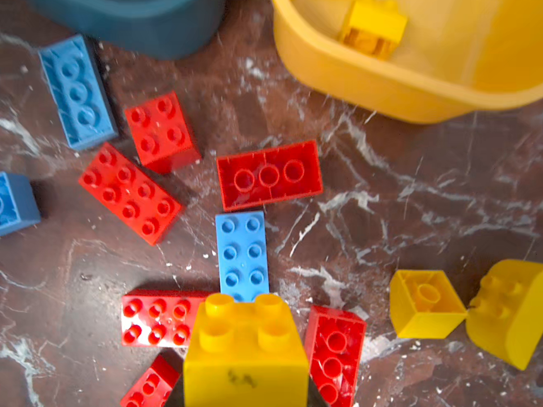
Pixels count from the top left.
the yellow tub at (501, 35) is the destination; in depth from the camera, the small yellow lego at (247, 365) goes farther
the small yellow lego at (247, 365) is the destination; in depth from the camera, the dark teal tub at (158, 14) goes closer
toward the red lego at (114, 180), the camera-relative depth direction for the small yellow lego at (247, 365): farther
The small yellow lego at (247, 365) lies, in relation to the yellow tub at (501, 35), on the left side of it in the image.
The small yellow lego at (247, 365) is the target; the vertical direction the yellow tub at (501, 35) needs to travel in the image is down.
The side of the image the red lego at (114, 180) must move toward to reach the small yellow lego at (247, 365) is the right.
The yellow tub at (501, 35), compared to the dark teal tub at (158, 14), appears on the right side in the image.
